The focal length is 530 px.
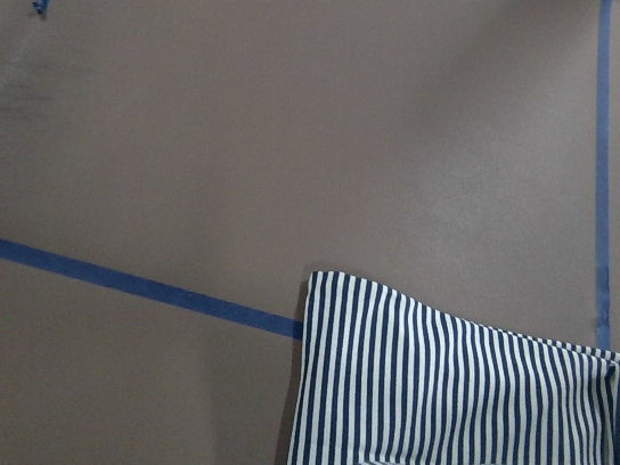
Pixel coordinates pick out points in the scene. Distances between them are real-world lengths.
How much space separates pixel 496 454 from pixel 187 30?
0.323m

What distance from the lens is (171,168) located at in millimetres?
319

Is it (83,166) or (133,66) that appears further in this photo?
(133,66)

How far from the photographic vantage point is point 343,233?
12.83 inches

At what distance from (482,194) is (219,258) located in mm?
180

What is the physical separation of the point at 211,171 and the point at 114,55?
0.330 feet

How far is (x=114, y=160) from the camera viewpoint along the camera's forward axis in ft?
1.031

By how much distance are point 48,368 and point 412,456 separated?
0.195 m

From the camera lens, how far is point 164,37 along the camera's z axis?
1.146ft

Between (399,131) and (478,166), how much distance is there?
0.194ft

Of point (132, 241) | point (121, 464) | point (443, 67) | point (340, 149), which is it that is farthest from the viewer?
point (443, 67)

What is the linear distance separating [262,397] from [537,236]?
0.207 m

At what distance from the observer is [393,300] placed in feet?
1.022

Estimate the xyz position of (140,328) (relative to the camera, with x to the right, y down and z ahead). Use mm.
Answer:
(-91, 52, 285)

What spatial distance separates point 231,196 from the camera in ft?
1.051

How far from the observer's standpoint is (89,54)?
334mm

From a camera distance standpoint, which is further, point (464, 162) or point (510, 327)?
point (464, 162)

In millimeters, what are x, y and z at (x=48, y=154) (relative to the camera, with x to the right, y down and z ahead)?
(-152, -45, 307)

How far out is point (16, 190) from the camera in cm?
29.7

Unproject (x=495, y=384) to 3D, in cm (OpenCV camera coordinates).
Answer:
(10.6, 8.7, 30.3)

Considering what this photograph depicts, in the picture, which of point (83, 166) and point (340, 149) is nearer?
point (83, 166)

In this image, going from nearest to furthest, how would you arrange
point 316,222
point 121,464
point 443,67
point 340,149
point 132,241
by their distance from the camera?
1. point 121,464
2. point 132,241
3. point 316,222
4. point 340,149
5. point 443,67

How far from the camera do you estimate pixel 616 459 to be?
0.302 meters
